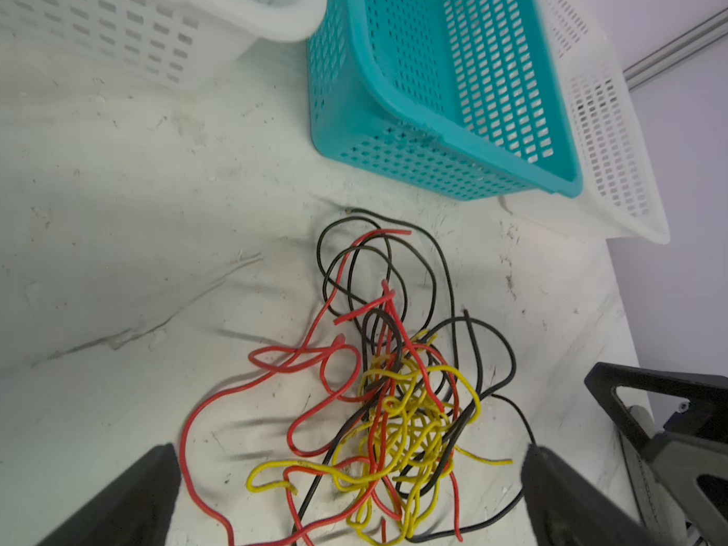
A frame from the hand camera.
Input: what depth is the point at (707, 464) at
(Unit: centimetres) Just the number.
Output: 14.0
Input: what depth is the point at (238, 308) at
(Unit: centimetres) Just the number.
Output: 21.3
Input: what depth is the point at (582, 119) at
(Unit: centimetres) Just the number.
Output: 57.3
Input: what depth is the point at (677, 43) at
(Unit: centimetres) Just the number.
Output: 62.5
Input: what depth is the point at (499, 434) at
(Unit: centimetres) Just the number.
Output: 33.3
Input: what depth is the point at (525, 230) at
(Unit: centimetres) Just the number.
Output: 46.8
